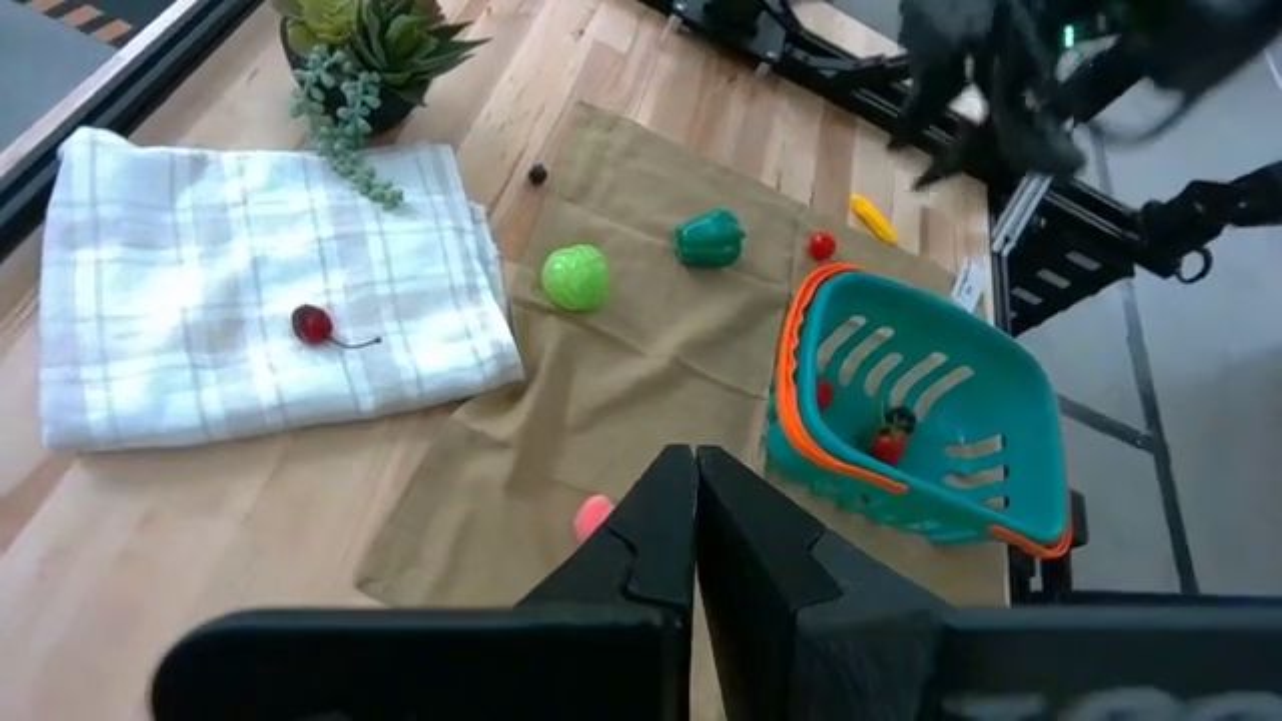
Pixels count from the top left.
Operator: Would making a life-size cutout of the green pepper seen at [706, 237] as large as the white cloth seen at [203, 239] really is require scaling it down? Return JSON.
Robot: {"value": "no"}
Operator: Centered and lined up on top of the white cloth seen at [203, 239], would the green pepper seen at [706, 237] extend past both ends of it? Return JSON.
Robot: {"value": "no"}
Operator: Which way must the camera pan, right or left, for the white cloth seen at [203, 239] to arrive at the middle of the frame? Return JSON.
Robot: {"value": "left"}
